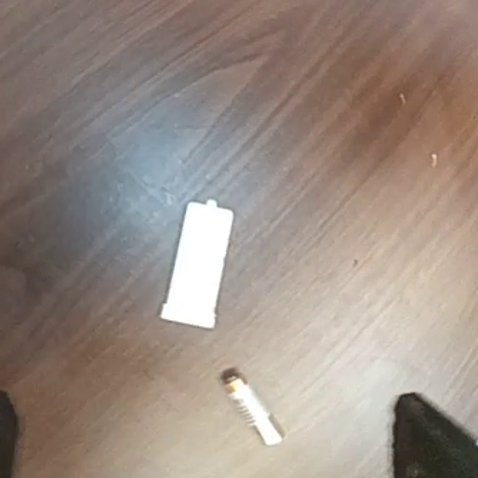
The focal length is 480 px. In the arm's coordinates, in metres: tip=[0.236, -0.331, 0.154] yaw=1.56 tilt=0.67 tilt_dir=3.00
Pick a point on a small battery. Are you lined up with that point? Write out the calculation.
Small battery: at (252, 407)
Where the gripper would land if lowered vertically: (173, 347)
Gap right in the image: about 0.041 m
Gap up in the image: about -0.034 m
Image right, in the arm's axes = (cos(yaw), sin(yaw)) = (cos(1.56), sin(1.56)) = (0.011, 1.000)
Image up, in the arm's axes = (-sin(yaw), cos(yaw)) = (-1.000, 0.011)
Move = gap right * image right + gap up * image up = 0.041 * (0.011, 1.000) + (-0.034) * (-1.000, 0.011) = (0.034, 0.041) m
Target = tip + move = (0.236, -0.331) + (0.034, 0.041) = (0.270, -0.290) m
Distance to move = sqrt(0.034^2 + 0.041^2) = 0.053 m
Lined up (within 0.02 m)? 0.053 >= 0.02, so no
